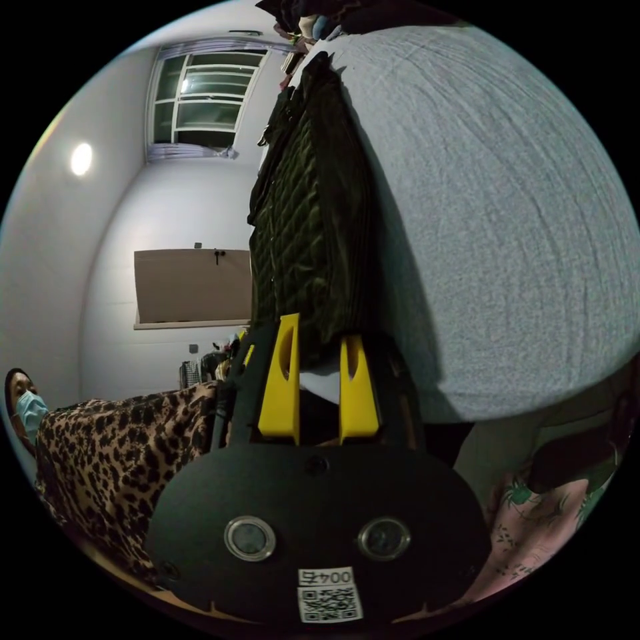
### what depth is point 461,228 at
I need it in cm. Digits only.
7.8

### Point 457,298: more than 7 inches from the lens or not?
nope

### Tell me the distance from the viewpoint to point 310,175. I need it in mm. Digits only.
213

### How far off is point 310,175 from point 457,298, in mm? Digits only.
252

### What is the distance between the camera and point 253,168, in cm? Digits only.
282.9

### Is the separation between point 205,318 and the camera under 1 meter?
nope

